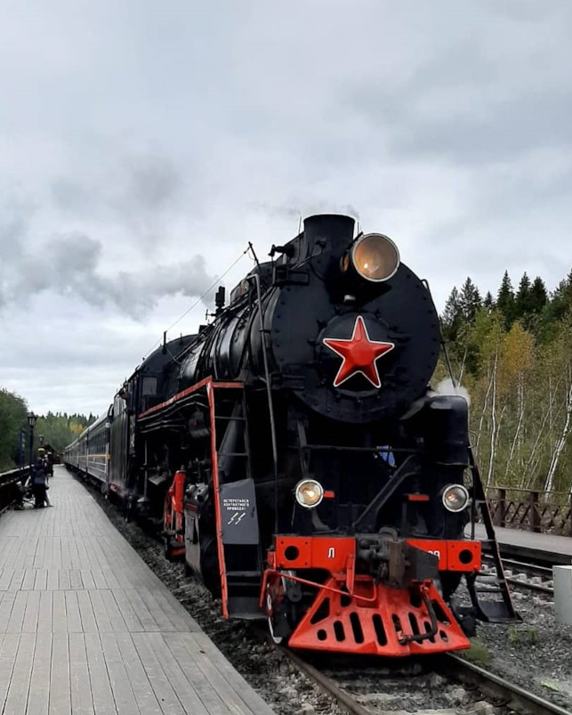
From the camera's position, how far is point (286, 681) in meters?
5.60

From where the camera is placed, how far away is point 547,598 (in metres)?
9.38

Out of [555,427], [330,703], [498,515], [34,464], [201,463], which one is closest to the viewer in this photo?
[330,703]

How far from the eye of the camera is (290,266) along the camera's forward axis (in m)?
6.41

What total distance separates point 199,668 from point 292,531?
125cm

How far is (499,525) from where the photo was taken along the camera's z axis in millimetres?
18416

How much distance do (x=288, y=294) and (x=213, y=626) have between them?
3.37m

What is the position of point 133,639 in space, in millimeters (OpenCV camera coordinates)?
(-1145, 2126, 5903)

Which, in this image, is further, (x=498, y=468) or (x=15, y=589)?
(x=498, y=468)

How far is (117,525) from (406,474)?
39.1 ft

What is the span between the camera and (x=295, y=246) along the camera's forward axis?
690 centimetres

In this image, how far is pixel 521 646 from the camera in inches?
273

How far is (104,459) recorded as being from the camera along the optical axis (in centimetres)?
2122

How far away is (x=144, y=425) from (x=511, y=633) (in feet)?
21.7

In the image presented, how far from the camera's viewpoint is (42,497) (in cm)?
2082

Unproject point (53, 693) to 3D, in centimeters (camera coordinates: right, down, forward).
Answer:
(-133, 193, 445)

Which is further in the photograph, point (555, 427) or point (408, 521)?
point (555, 427)

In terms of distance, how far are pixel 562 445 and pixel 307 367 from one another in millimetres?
20913

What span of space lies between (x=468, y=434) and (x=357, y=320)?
1.31 m

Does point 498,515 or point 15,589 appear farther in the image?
point 498,515

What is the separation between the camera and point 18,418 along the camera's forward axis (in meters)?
71.9

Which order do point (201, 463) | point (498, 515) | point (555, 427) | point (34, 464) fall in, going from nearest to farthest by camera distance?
1. point (201, 463)
2. point (498, 515)
3. point (34, 464)
4. point (555, 427)

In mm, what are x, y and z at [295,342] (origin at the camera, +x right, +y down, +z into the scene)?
(73, -113, 6299)
